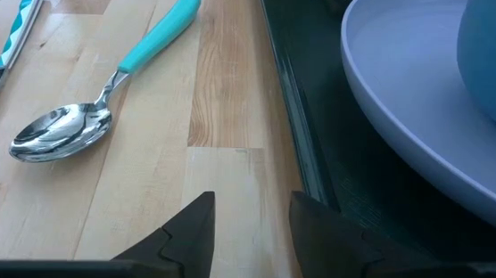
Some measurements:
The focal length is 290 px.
To center the gripper on the white-and-teal striped handle at (30, 4), go left or right? Reply in plain English. To line up with the white-and-teal striped handle at (30, 4), the gripper must shift left.
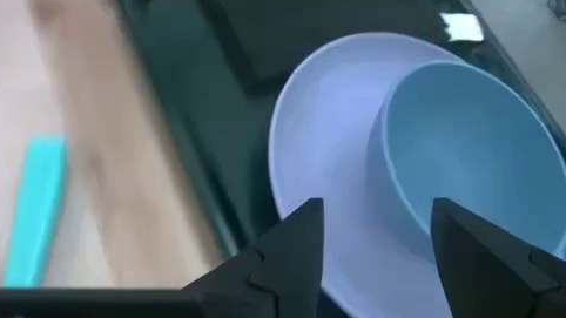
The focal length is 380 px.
To center the gripper on the plain teal handle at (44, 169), go left or right? Reply in plain English. To line up with the plain teal handle, the gripper must shift left.
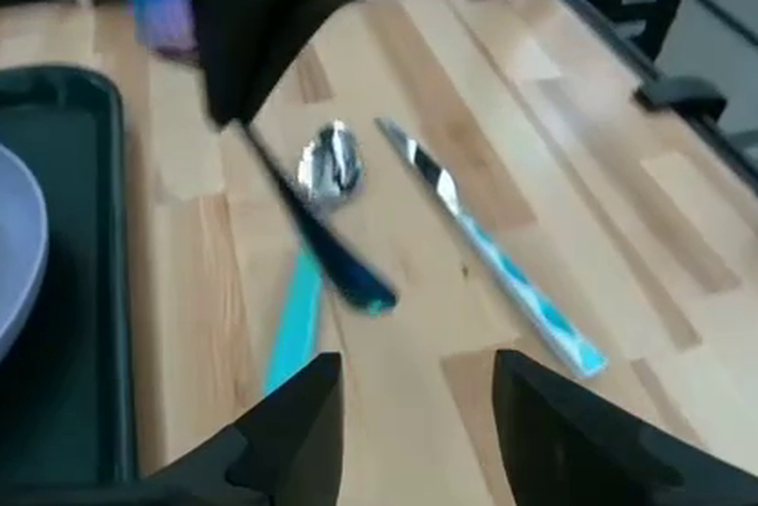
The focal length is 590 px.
To center the gripper on the knife at (570, 343), go left or right? Reply in plain English. To line up with the knife at (570, 343), the gripper must shift right.
